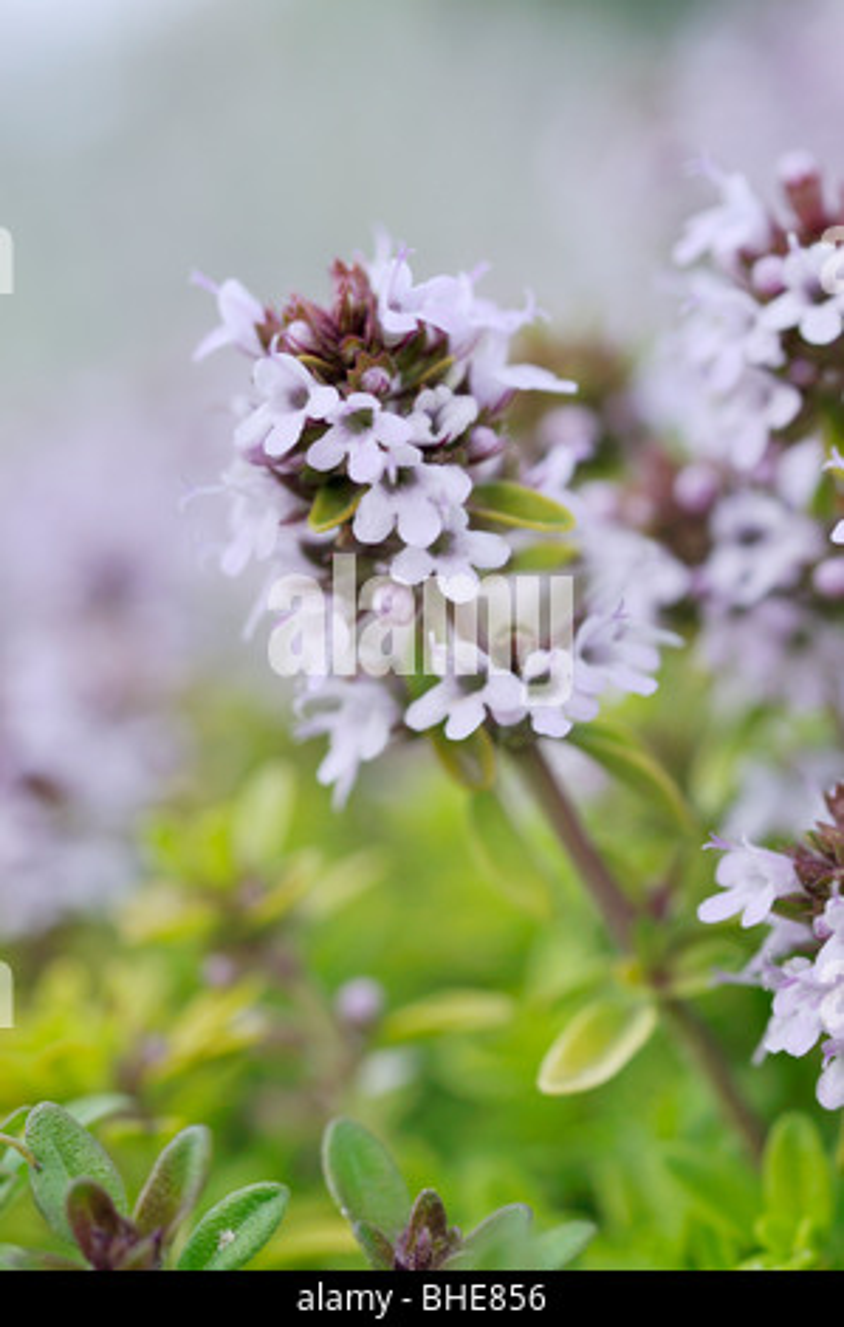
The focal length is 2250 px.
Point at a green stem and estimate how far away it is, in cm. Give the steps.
Position in the image: (625, 938)
Endpoints: (523, 752), (760, 1156)
Span in the image = √((760 - 523)² + (1156 - 752)²) = 468 px
Actual span ≈ 2.5 cm
Distance from the camera = focal length × actual span / span in the image = 2250 × 2.5 / 468 = 12.0 cm
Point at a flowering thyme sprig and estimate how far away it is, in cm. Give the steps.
Position in the image: (410, 509)
Endpoints: (337, 266), (506, 735)
Span in the image = √((506 - 337)² + (735 - 266)²) = 499 px
Actual span ≈ 2.5 cm
Distance from the camera = focal length × actual span / span in the image = 2250 × 2.5 / 499 = 11.3 cm
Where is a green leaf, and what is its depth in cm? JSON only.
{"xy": [797, 1184], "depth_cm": 11.7}
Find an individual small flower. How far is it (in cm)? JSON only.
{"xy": [410, 503], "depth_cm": 10.8}
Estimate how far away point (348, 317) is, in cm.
11.2
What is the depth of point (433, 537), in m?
0.107
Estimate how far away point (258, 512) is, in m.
0.114
